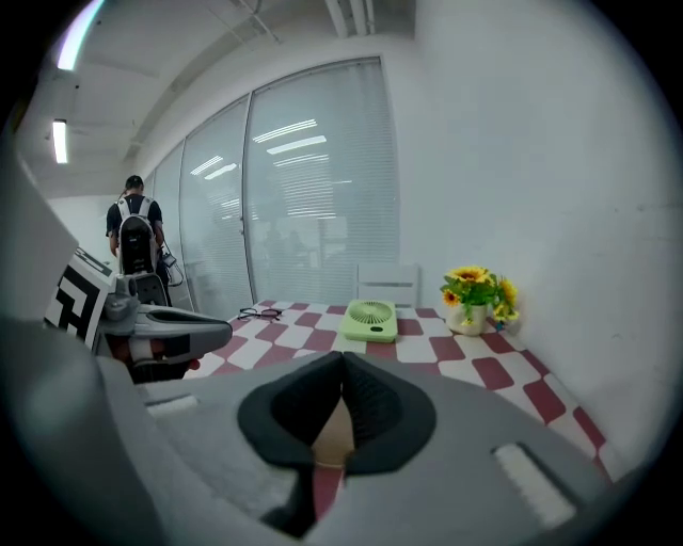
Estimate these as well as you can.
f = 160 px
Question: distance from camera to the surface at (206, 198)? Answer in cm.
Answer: Around 111.8 centimeters

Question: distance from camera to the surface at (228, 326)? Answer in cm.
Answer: Around 15.7 centimeters

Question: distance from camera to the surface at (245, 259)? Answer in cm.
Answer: Around 112.4 centimeters

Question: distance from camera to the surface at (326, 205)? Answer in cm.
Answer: Around 91.9 centimeters

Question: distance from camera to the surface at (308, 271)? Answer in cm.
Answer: Around 103.4 centimeters

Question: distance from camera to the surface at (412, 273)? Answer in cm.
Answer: Around 84.0 centimeters

